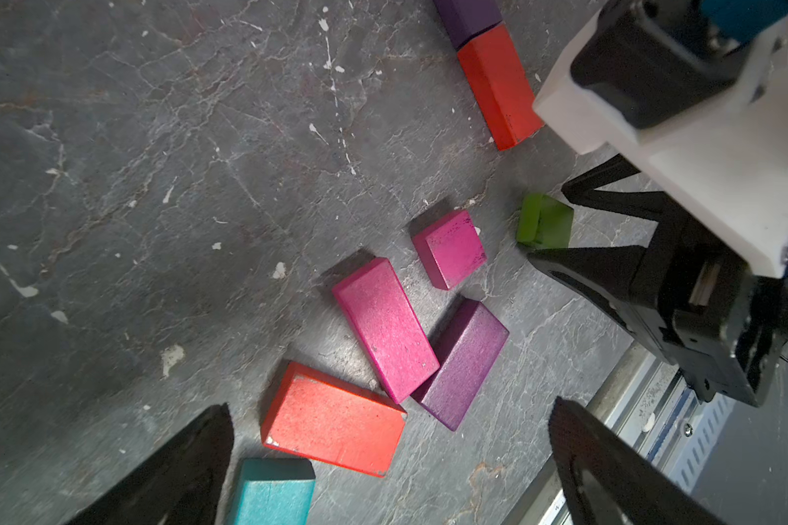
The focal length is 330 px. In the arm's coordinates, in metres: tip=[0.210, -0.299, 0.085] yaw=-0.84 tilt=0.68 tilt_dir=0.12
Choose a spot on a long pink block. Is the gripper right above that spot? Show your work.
Long pink block: at (371, 297)
Spot straight below the gripper: (328, 360)
Offset right in the image: about 0.017 m
Offset up in the image: about 0.029 m
Image right, in the arm's axes = (cos(yaw), sin(yaw)) = (cos(-0.84), sin(-0.84)) = (0.667, -0.745)
Image up, in the arm's axes = (-sin(yaw), cos(yaw)) = (0.745, 0.667)
Move = offset right * image right + offset up * image up = 0.017 * (0.667, -0.745) + 0.029 * (0.745, 0.667) = (0.033, 0.007) m
Target = tip + move = (0.210, -0.299) + (0.033, 0.007) = (0.243, -0.292) m
Distance to move = sqrt(0.033^2 + 0.007^2) = 0.034 m
Lined up (within 0.02 m)? 0.034 >= 0.02, so no
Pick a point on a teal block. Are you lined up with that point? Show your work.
Teal block: at (275, 483)
Spot straight below the gripper: (328, 360)
Offset right in the image: about -0.025 m
Offset up in the image: about -0.041 m
Image right, in the arm's axes = (cos(yaw), sin(yaw)) = (cos(-0.84), sin(-0.84)) = (0.667, -0.745)
Image up, in the arm's axes = (-sin(yaw), cos(yaw)) = (0.745, 0.667)
Move = offset right * image right + offset up * image up = -0.025 * (0.667, -0.745) + (-0.041) * (0.745, 0.667) = (-0.047, -0.009) m
Target = tip + move = (0.210, -0.299) + (-0.047, -0.009) = (0.163, -0.308) m
Distance to move = sqrt((-0.047)^2 + (-0.009)^2) = 0.048 m
Lined up (within 0.02 m)? 0.048 >= 0.02, so no
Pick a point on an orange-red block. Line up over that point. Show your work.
Orange-red block: at (335, 423)
Spot straight below the gripper: (328, 360)
Offset right in the image: about 0.000 m
Offset up in the image: about -0.022 m
Image right, in the arm's axes = (cos(yaw), sin(yaw)) = (cos(-0.84), sin(-0.84)) = (0.667, -0.745)
Image up, in the arm's axes = (-sin(yaw), cos(yaw)) = (0.745, 0.667)
Move = offset right * image right + offset up * image up = 0.000 * (0.667, -0.745) + (-0.022) * (0.745, 0.667) = (-0.016, -0.015) m
Target = tip + move = (0.210, -0.299) + (-0.016, -0.015) = (0.194, -0.314) m
Distance to move = sqrt((-0.016)^2 + (-0.015)^2) = 0.022 m
Lined up before the move (within 0.02 m)? 0.022 >= 0.02, so no
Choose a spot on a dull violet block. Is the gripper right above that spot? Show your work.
Dull violet block: at (474, 339)
Spot straight below the gripper: (328, 360)
Offset right in the image: about 0.078 m
Offset up in the image: about 0.006 m
Image right, in the arm's axes = (cos(yaw), sin(yaw)) = (cos(-0.84), sin(-0.84)) = (0.667, -0.745)
Image up, in the arm's axes = (-sin(yaw), cos(yaw)) = (0.745, 0.667)
Move = offset right * image right + offset up * image up = 0.078 * (0.667, -0.745) + 0.006 * (0.745, 0.667) = (0.056, -0.054) m
Target = tip + move = (0.210, -0.299) + (0.056, -0.054) = (0.266, -0.353) m
Distance to move = sqrt(0.056^2 + (-0.054)^2) = 0.078 m
Lined up (within 0.02 m)? 0.078 >= 0.02, so no
